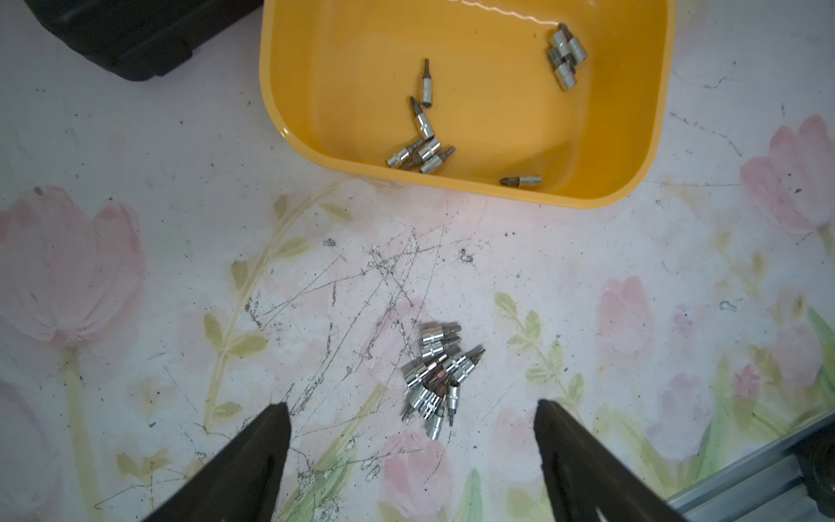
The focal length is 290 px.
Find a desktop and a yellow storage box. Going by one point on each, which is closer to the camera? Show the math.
Desktop: pixel (588, 271), depth ≈ 25.5 cm
Yellow storage box: pixel (641, 149), depth ≈ 18.9 cm
Comparison: 18.9 < 25.5
Closer to the camera: yellow storage box
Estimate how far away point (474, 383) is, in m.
0.248
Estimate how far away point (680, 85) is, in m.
0.258
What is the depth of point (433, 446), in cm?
24.6
